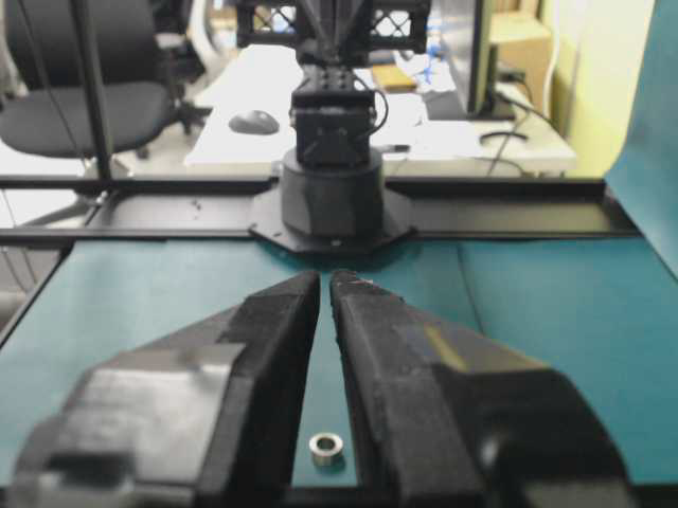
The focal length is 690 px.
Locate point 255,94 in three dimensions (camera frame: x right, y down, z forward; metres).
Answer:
(-0.146, -0.313, 1.274)

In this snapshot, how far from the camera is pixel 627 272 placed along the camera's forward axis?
64.1cm

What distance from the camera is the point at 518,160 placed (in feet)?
3.344

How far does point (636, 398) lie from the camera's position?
48.8cm

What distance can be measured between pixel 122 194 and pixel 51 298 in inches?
8.63

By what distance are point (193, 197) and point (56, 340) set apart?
28.4cm

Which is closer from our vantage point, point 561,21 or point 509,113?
point 509,113

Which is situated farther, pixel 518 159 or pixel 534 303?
pixel 518 159

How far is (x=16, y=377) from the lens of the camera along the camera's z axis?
51.7cm

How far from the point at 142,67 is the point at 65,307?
62.18 inches

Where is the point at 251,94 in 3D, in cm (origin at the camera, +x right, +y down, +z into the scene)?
(-15.4, -31.3, 127.3)

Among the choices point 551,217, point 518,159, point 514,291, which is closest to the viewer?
point 514,291

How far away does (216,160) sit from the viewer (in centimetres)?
99.0

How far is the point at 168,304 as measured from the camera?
1.976 ft

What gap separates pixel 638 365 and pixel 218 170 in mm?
653

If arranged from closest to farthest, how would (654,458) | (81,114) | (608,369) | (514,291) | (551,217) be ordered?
(654,458)
(608,369)
(514,291)
(551,217)
(81,114)

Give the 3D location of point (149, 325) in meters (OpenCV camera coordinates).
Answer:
(-0.154, 0.051, 0.574)

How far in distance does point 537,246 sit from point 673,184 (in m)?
0.133

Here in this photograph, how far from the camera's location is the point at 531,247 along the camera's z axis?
679mm

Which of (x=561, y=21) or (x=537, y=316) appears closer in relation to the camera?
(x=537, y=316)

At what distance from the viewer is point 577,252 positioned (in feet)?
2.209

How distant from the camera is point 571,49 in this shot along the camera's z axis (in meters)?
2.055

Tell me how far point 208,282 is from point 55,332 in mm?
138
